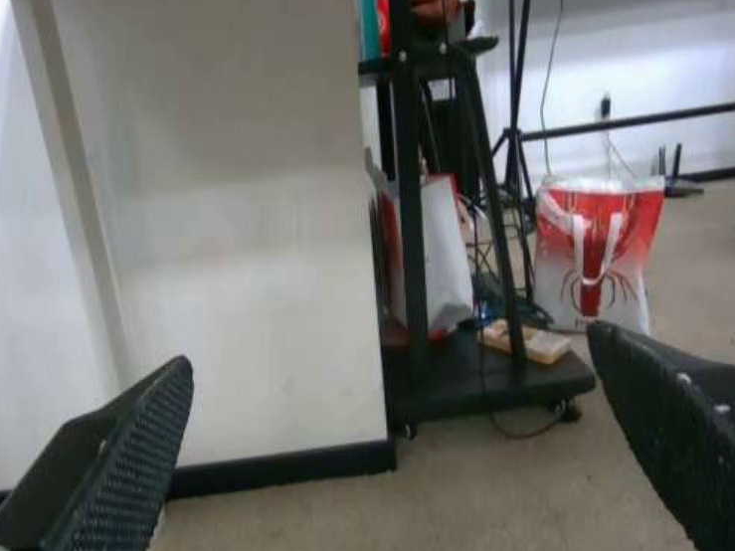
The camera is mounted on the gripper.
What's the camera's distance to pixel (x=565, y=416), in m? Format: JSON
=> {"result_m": 1.023}
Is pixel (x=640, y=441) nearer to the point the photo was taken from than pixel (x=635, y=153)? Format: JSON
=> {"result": true}
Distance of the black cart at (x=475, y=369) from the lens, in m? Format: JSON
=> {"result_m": 1.071}
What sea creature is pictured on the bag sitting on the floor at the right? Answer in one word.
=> Lobster
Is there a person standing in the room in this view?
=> No, nobody is visible.
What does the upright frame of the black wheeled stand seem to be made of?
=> It seems to be made of black-painted metal.
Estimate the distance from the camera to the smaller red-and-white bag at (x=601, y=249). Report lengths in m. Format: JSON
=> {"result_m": 1.289}
